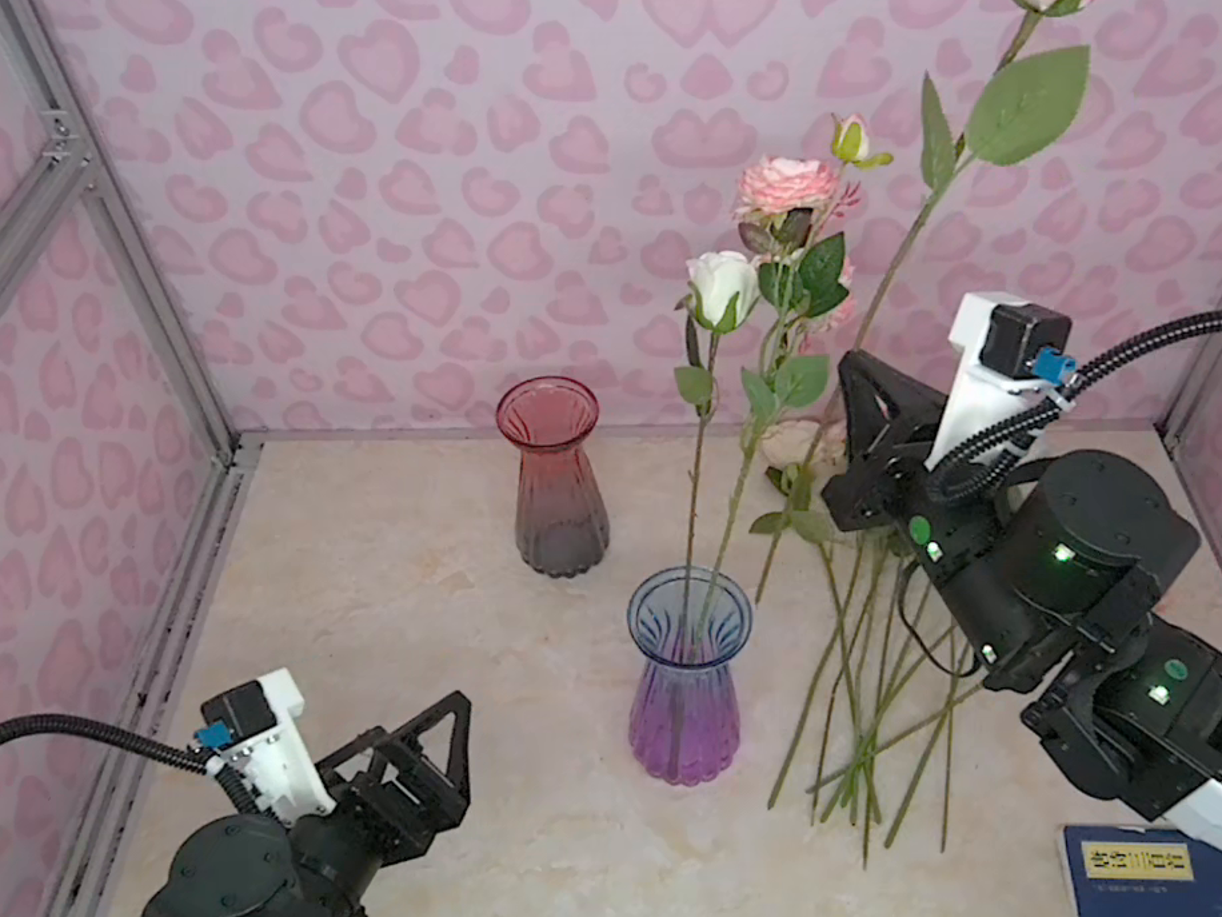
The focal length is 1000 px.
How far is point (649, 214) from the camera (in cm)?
105.2
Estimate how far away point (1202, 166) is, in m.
1.001
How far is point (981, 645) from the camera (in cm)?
49.9
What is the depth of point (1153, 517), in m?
0.430
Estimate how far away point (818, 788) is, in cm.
92.7
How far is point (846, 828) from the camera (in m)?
0.914
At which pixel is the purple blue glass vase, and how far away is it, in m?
(686, 624), 0.853 m
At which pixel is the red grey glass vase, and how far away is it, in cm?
(551, 418), 99.5 cm
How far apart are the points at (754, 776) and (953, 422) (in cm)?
53.2
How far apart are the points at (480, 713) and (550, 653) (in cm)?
9.4
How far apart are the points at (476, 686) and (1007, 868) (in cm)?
53.0
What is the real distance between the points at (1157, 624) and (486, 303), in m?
0.827
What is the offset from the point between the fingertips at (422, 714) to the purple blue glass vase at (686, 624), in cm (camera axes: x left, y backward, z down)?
-18.7, -17.0, -4.4
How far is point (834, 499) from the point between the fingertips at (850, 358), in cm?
9.9
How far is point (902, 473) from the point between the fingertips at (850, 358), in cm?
10.5
